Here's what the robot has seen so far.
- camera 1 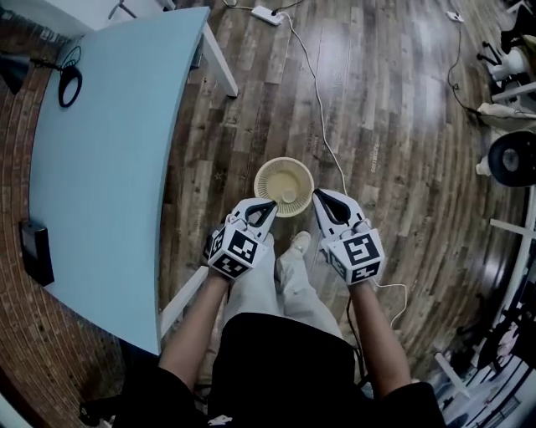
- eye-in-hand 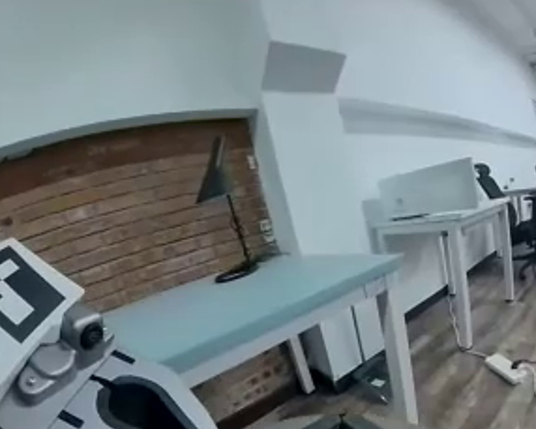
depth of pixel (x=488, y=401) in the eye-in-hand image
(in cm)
75.0 cm

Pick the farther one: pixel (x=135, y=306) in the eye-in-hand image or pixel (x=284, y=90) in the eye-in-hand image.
pixel (x=284, y=90) in the eye-in-hand image

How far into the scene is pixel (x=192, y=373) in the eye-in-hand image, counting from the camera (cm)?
43.5 cm

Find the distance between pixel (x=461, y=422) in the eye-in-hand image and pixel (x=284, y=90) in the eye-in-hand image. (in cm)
162.5 cm

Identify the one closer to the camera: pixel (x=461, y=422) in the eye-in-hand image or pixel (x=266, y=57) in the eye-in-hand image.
pixel (x=461, y=422) in the eye-in-hand image

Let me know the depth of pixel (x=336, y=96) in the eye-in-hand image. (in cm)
141.5 cm

